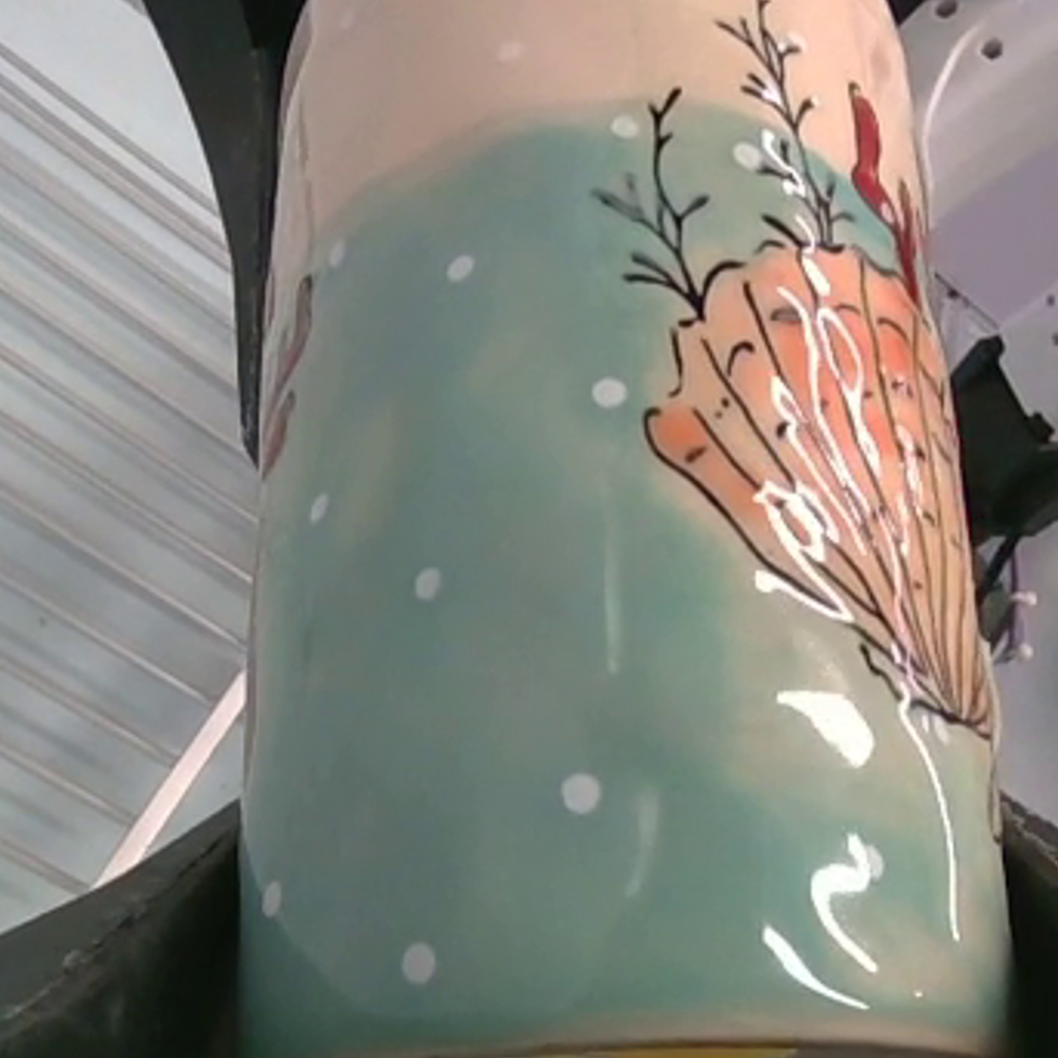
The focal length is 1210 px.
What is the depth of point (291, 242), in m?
0.144
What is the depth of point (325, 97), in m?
0.144
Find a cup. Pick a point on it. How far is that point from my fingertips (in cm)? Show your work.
Where the fingertips would meet: pixel (627, 819), depth ≈ 14.9 cm
Cup: pixel (621, 868), depth ≈ 9.8 cm
Ahead = object depth - fingertip depth = 9.8 - 14.9 = -5.1 cm
Right of the fingertips ≈ 0.0 cm
Down from the fingertips ≈ -0.2 cm
Total distance = √(ahead² + right² + down²) = √((-5.1)² + 0.0² + (-0.2)²) = 5.1 cm
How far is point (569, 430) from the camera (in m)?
0.114
